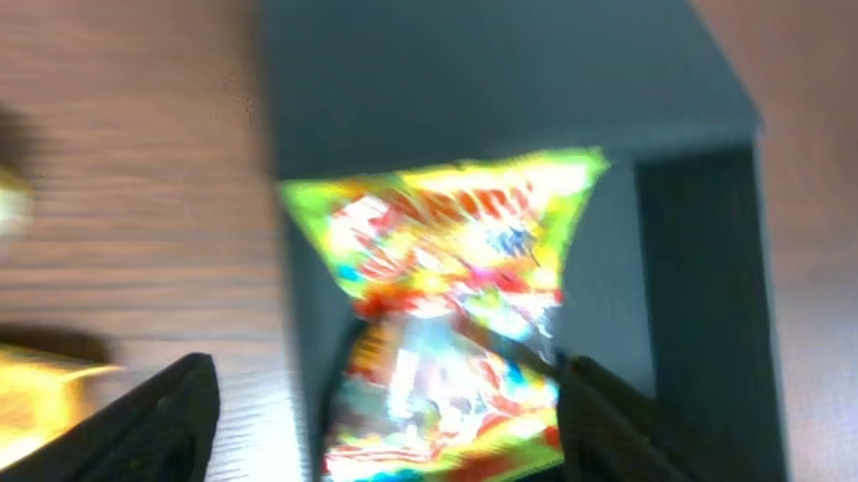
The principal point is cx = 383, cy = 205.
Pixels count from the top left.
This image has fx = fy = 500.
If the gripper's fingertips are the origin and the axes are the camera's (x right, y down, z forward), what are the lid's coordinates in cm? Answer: (4.0, -10.0, 10.9)
